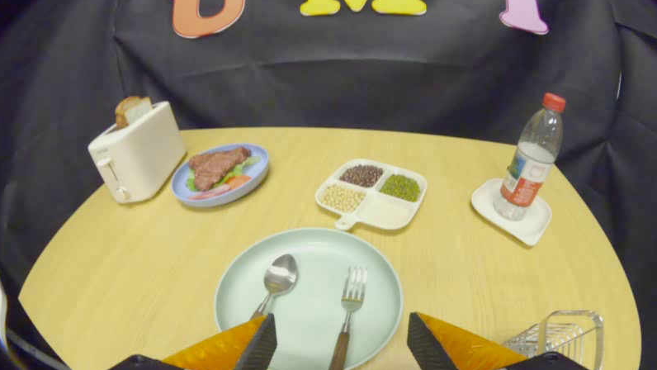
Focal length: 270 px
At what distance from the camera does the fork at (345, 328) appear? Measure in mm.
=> 229mm
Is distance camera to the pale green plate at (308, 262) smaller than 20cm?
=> no
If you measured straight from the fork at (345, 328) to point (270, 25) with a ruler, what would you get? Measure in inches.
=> 31.8in
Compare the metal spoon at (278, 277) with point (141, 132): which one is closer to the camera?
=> the metal spoon at (278, 277)
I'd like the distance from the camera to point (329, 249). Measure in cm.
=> 32.9cm
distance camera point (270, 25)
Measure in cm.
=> 61.2cm
